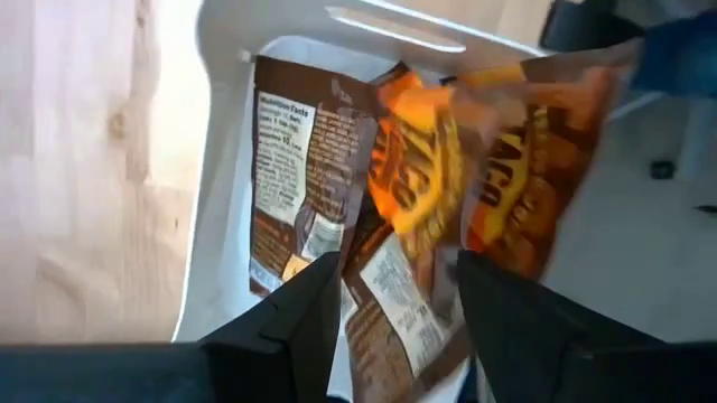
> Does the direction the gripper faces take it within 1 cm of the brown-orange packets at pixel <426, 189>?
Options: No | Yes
No
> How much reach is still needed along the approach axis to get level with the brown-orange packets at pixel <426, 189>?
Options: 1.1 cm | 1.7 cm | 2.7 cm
2.7 cm
